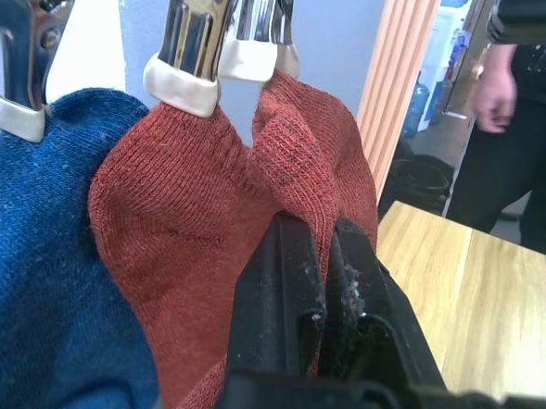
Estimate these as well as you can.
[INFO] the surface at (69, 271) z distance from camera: 9.8 cm
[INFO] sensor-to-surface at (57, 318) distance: 10.2 cm
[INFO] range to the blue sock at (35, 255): 9.0 cm
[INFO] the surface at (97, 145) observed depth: 9.7 cm
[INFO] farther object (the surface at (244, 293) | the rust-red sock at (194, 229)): The rust-red sock at (194, 229)
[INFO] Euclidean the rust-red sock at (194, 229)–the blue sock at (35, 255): 3.9 cm
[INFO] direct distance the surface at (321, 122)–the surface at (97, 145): 6.1 cm
